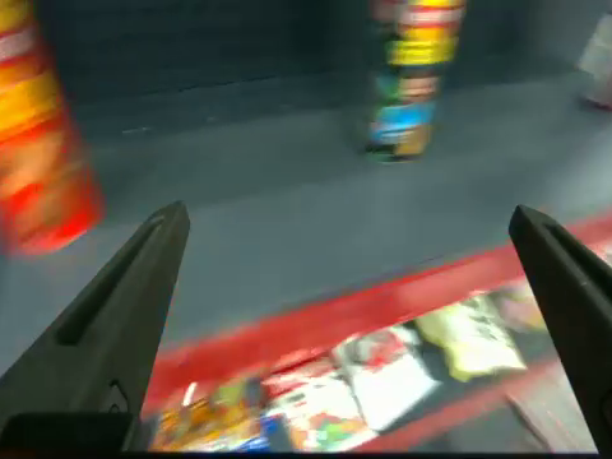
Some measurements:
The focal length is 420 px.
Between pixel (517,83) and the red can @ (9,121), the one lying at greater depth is pixel (517,83).
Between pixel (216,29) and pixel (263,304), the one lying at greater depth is pixel (216,29).
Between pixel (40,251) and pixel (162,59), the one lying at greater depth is pixel (162,59).
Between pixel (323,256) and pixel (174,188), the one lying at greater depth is pixel (174,188).
